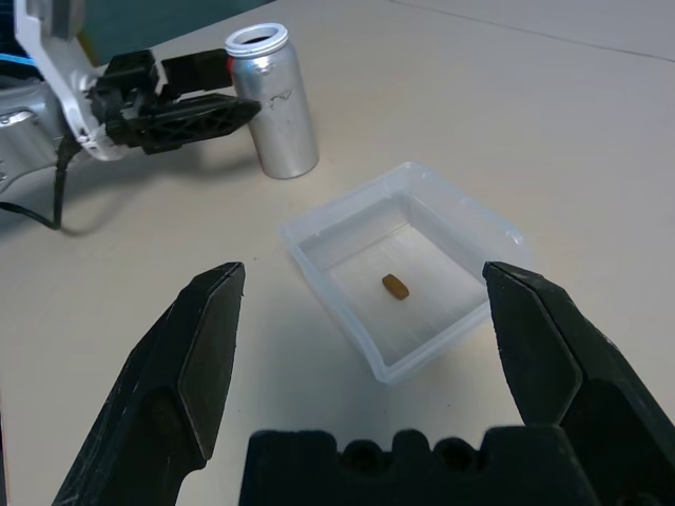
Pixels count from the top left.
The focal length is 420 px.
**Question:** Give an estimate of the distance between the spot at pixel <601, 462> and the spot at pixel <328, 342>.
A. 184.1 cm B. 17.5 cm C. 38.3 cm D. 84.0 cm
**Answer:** B

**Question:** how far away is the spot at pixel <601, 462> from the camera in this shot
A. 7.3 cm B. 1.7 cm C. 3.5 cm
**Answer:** A

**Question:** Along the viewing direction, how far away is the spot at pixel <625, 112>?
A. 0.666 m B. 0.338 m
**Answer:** B

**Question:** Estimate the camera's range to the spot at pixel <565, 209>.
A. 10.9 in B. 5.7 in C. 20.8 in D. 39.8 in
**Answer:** A

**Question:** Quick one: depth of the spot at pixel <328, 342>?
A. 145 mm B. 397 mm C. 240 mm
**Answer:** C

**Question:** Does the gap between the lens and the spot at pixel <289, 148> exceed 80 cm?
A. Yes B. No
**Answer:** B

